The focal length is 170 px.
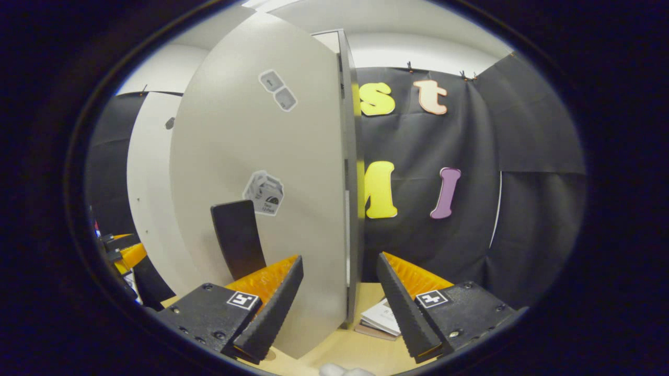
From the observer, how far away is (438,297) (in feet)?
0.200

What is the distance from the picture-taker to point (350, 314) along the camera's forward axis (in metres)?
0.346

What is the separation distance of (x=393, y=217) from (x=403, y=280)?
749 millimetres

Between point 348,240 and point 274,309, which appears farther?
point 348,240

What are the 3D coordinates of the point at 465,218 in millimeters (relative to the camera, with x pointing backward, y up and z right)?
(-681, -159, 696)

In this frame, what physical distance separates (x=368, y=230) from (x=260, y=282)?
0.782 metres

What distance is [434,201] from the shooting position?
734mm

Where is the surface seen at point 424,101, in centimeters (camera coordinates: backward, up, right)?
(-68.3, 56.2, 48.5)

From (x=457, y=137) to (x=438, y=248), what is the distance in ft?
2.267

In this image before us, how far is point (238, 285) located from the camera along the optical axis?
0.082 meters

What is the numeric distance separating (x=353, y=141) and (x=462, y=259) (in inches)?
39.49

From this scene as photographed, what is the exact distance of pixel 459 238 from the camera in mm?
702

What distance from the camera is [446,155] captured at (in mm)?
689

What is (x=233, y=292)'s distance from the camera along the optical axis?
66mm

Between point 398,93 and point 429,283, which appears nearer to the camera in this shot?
point 429,283

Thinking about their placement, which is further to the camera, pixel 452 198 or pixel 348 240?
pixel 452 198

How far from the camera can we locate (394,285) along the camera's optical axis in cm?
9.4
